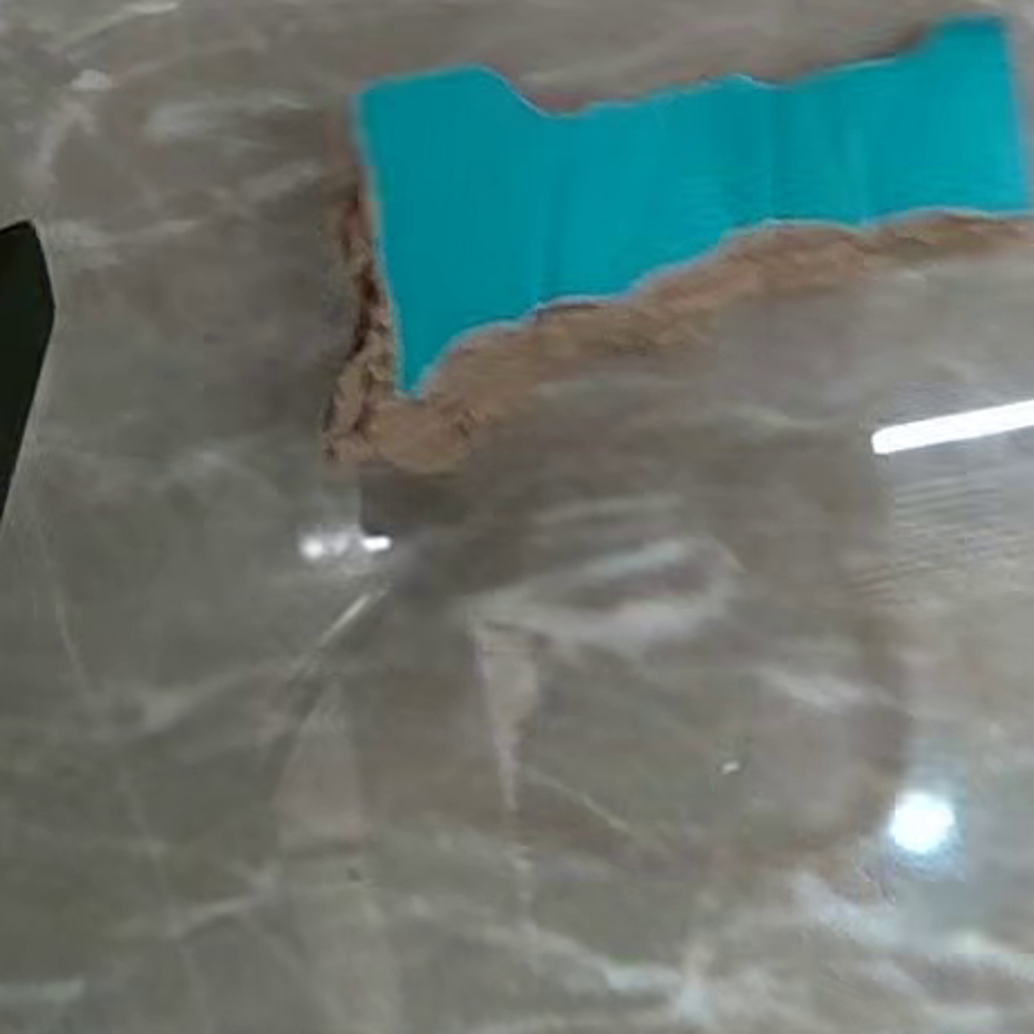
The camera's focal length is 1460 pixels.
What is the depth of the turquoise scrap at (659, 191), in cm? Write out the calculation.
Actual size ≈ 9.2 cm
Edge pixels: (379, 239), (1021, 130)
Apparent size = sqrt((1021 - 379)^2 + (239 - 130)^2) = 651 px
Distance from the camera = focal length * actual size / apparent size = 1460 * 9.2 / 651 = 20.6 cm
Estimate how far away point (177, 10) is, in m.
0.22
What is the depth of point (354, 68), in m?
0.22
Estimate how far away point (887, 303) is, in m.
0.21
